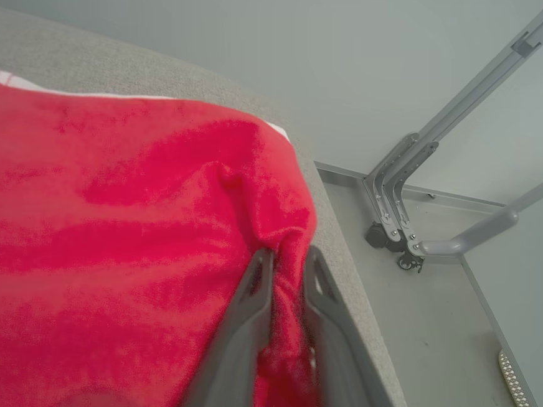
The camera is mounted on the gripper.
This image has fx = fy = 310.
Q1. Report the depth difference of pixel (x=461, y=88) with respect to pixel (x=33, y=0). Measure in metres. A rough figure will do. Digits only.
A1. 0.21

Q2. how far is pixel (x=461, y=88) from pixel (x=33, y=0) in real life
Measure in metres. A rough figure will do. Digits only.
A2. 0.74

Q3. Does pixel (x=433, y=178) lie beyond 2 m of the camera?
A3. no

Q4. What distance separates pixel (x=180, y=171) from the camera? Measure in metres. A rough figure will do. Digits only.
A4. 0.14

